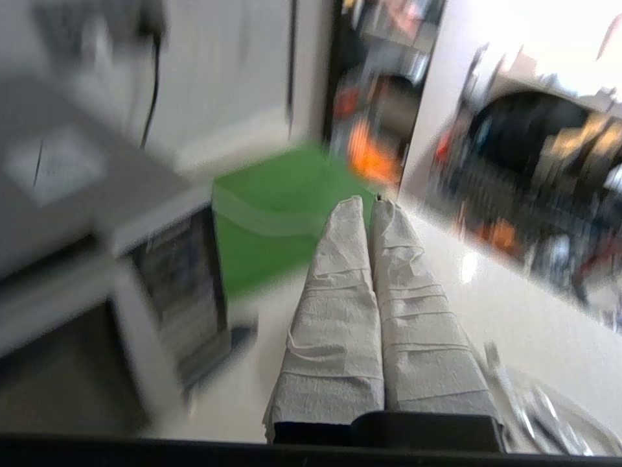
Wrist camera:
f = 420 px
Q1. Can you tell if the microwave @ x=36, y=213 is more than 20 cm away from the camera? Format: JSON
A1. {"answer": true}

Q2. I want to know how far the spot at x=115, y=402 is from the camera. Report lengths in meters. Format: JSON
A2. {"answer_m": 0.427}

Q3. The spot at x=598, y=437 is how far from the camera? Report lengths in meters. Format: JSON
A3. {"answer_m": 0.533}

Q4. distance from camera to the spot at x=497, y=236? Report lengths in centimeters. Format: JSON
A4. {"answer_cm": 128.8}

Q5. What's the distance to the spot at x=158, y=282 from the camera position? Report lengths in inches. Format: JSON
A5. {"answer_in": 14.8}

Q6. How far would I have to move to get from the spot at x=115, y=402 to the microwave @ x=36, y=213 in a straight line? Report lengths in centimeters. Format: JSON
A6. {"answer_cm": 20.6}

